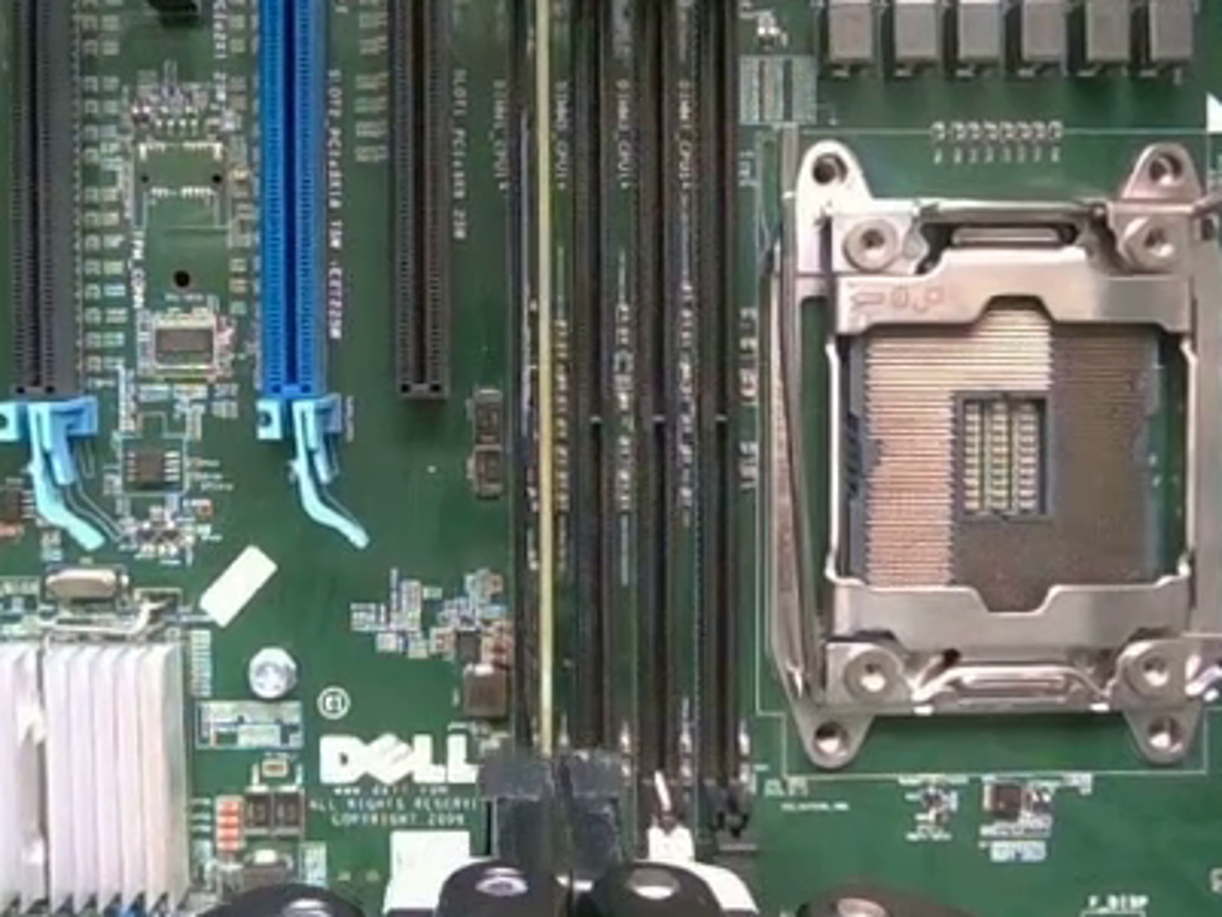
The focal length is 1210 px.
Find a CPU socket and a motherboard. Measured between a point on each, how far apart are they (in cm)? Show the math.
CPU socket: pixel (1019, 400), depth ≈ 19.6 cm
Motherboard: pixel (876, 351), depth ≈ 19.5 cm
Gap across the image ≈ 2.5 cm
Depth gap = 19.6 − 19.5 = 0.1 cm
Straight-line distance = √(gap across the image² + depth gap²) = √(2.5² + 0.1²) = 2.5 cm
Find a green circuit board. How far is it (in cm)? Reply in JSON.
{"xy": [1037, 824], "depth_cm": 20.0}
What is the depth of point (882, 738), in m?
0.199
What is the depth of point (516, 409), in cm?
19.7
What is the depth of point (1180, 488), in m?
0.198
